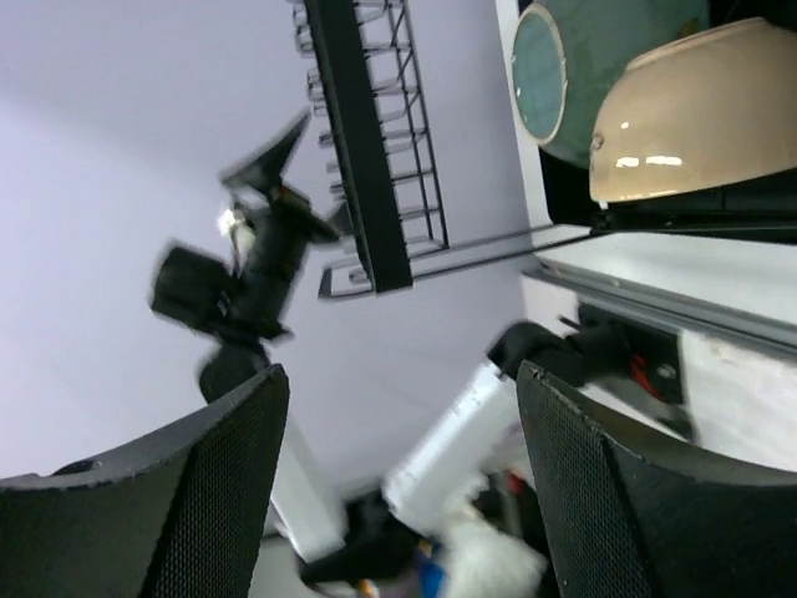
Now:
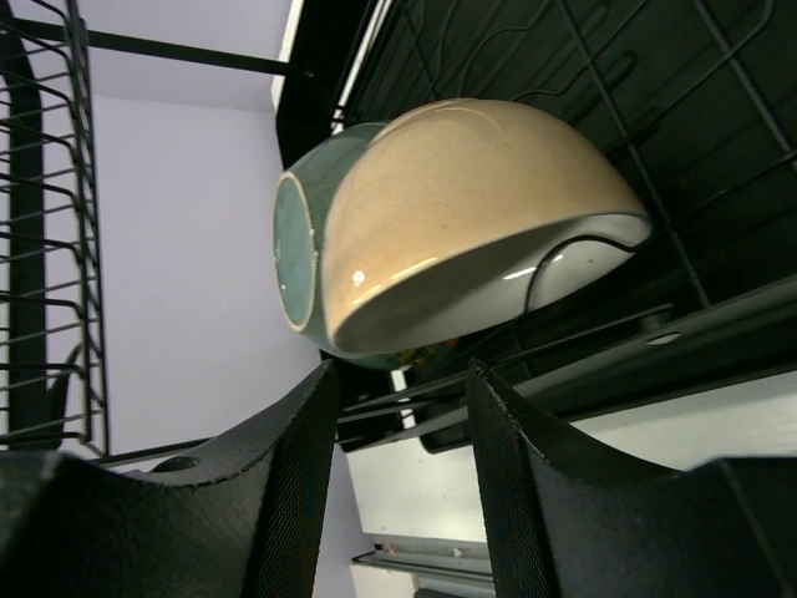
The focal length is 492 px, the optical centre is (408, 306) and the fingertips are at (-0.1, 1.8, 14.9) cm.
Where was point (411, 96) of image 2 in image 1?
out of view
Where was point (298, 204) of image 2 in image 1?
[546, 36]
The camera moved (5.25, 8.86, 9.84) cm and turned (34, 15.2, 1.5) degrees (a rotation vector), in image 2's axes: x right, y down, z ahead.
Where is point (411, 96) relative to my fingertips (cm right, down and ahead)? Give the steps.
Match in image 1: out of view, so can't triangulate
Depth by eye ≈ 34.1 cm
Right of the camera = (x − centre x) × depth / focal length = (411 − 408) × 34.1 / 492 = 0.2 cm
Down from the camera = (y − centre y) × depth / focal length = (96 − 306) × 34.1 / 492 = -14.6 cm
Offset = (right, down, depth) − fingertips = (0.2, -14.6, 34.1) − (-0.1, 1.8, 14.9) = (0.3, -16.4, 19.2) cm
Between the fingers? no
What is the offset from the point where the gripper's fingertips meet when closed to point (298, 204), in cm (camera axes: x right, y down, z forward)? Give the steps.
Match in image 1: (546, 36)
Lens distortion: small
With the camera's turn undone = (546, 36) rotated by (-34, -15.2, -1.5) degrees = (398, 354)
Shift in y = 354 − 204 = 150 px
Pixels from centre = 354 − 306 = 48 px
Depth = (focal length × move down − pixels from centre × move ahead) / shift = (492 × 8.86 − 48 × 9.84) / 150 = (4359.12 − 472.32) / 150 = 3886.8 / 150 = 25.9 cm
Right of the camera = (x − centre x) × depth / focal length = (298 − 408) × 25.9 / 492 = -5.8 cm
Down from the camera = (y − centre y) × depth / focal length = (204 − 306) × 25.9 / 492 = -5.4 cm
Offset = (right, down, depth) − fingertips = (-5.8, -5.4, 25.9) − (-0.1, 1.8, 14.9) = (-5.7, -7.2, 11.0) cm
Between the fingers? no
